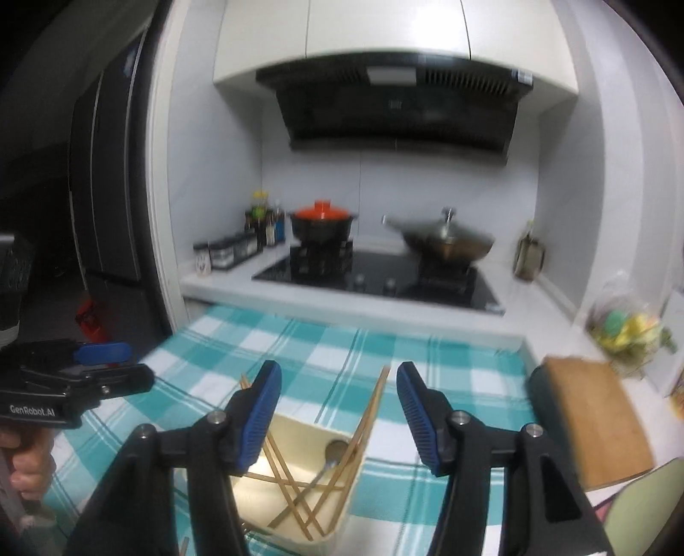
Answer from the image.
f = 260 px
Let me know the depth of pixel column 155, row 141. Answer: about 20.8 inches
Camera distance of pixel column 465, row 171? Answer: about 34.8 inches
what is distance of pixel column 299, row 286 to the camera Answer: about 29.3 inches
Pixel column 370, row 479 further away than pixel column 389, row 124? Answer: nope
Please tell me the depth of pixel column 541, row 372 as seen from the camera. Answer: about 15.1 inches
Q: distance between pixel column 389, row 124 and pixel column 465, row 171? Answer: about 14.3 inches
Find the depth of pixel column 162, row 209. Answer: about 25.1 inches
